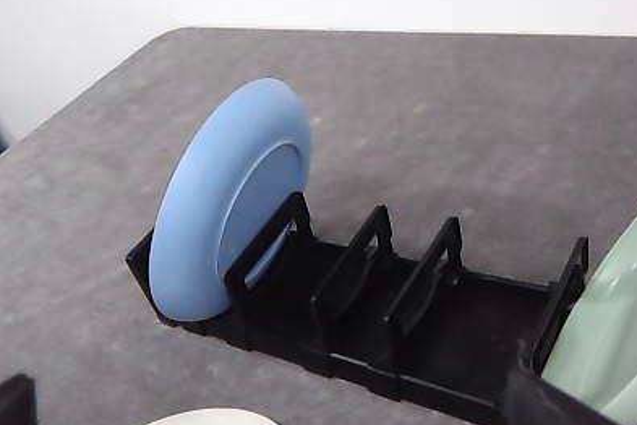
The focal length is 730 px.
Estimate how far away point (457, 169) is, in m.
0.667
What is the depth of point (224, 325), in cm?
57.9
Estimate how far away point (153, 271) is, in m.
0.492
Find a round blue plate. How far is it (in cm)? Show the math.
Pixel: (245, 161)
Endpoints: (157, 306), (292, 94)
Apparent span = √((292 − 157)² + (306 − 94)²) = 251 px
Real span ≈ 18.0 cm
Distance = focal length × real span ÷ apparent span = 730 × 18.0 ÷ 251 = 52.4 cm
